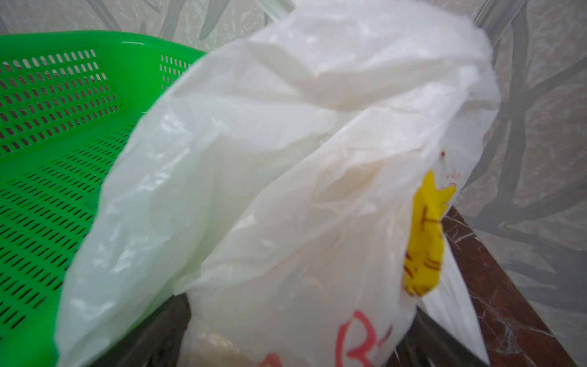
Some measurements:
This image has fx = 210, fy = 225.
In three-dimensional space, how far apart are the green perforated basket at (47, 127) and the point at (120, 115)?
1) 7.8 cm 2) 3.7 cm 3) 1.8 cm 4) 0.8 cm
1
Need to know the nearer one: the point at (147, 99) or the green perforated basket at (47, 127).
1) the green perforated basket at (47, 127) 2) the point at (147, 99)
1
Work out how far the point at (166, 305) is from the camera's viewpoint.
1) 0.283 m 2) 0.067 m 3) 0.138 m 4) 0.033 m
2
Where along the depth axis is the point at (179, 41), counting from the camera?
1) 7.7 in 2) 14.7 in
2
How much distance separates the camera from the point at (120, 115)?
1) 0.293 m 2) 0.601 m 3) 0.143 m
1
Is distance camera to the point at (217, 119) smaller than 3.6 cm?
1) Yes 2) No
2
